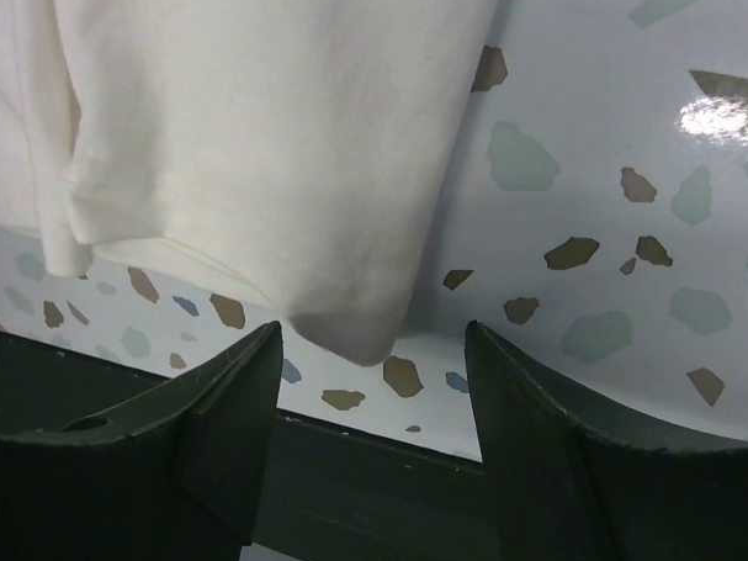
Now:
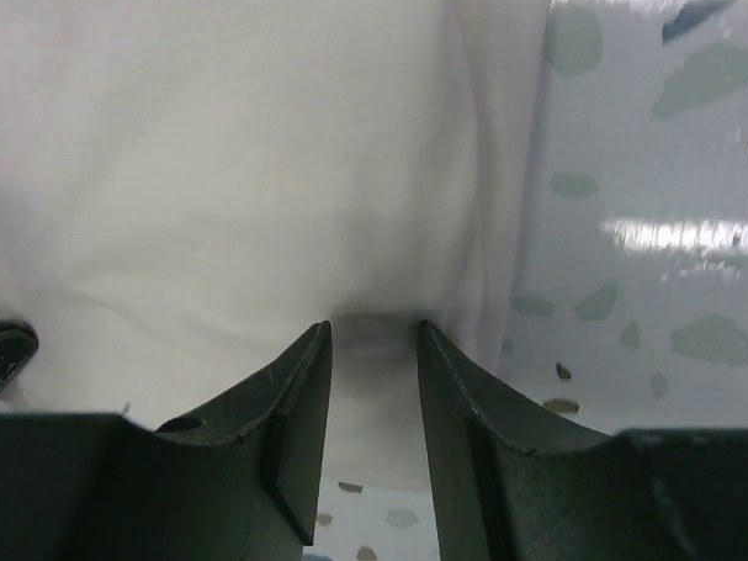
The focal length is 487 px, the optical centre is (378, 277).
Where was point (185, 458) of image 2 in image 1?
on the gripper
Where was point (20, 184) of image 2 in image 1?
out of view
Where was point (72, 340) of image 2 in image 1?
out of view
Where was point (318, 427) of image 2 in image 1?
on the gripper
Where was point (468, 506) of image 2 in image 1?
on the gripper
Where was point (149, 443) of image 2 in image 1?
on the gripper
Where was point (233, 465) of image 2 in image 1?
on the gripper
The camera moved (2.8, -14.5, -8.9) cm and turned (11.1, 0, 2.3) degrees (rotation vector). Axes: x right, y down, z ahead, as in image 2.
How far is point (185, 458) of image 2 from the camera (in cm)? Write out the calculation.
Same point in image 1: it moves with the camera, so can't triangulate
Estimated depth ≈ 4.4 cm
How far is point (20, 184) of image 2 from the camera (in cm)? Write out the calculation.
Same point in image 1: out of view, so can't triangulate
Estimated depth ≈ 17.7 cm
